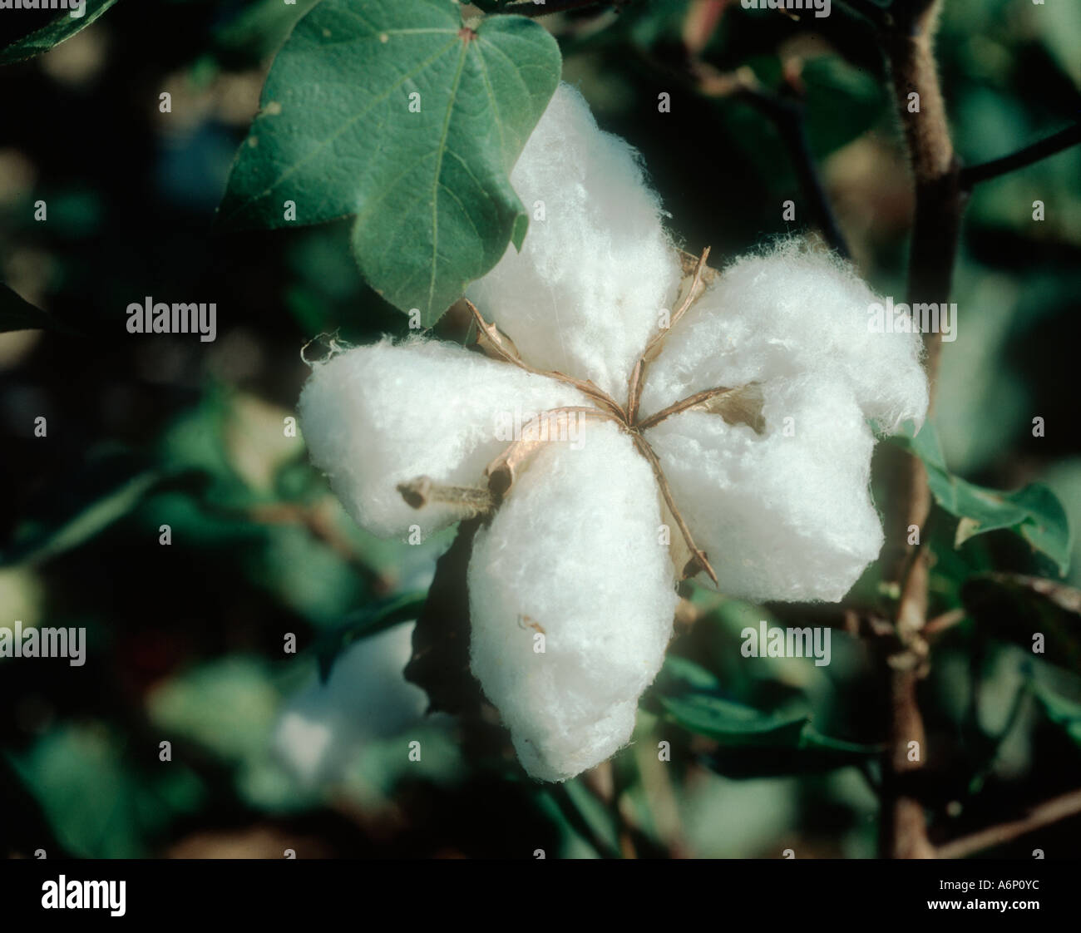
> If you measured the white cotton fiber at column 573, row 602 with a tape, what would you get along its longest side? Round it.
0.04 m
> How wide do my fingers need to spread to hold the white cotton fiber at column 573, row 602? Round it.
0.02 m
